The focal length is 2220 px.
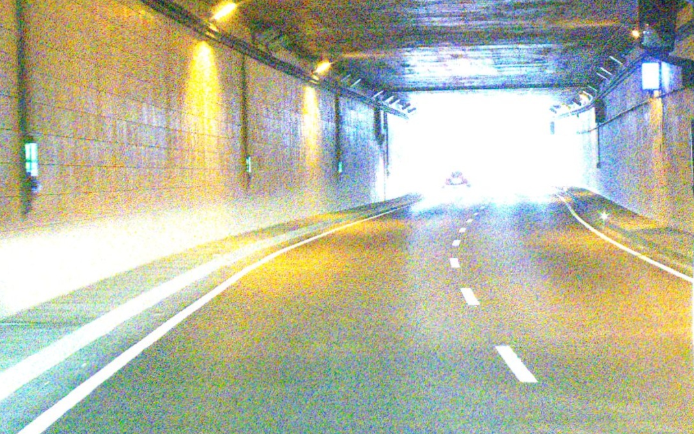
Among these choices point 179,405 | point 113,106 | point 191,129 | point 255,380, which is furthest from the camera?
point 191,129

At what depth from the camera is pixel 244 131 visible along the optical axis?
42.3m

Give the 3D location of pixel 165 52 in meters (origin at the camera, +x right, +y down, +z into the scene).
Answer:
(-2.57, -2.31, 31.43)

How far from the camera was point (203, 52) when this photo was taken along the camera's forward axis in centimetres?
3623

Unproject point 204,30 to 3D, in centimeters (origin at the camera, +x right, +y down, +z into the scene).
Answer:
(-232, -302, 3630)

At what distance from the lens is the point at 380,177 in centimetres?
7949

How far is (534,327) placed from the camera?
2091cm

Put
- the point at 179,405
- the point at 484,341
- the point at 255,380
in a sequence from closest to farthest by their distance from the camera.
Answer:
the point at 179,405 < the point at 255,380 < the point at 484,341

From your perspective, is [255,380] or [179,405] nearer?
[179,405]

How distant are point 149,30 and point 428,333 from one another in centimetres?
1052

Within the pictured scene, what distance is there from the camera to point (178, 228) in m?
32.4

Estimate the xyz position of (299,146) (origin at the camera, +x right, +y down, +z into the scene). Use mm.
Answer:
(-1135, -1674, 53622)

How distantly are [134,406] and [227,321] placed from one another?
290 inches

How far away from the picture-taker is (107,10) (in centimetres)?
2562

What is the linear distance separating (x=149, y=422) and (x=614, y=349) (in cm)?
630

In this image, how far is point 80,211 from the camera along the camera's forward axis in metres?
23.1

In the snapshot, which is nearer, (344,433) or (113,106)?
(344,433)

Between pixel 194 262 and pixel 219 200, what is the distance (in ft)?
25.4

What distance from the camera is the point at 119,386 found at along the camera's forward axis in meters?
15.1

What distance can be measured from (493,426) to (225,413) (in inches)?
66.6

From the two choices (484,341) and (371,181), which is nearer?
(484,341)

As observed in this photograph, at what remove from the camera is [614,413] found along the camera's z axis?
13802mm

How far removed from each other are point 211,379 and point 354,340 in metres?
3.89
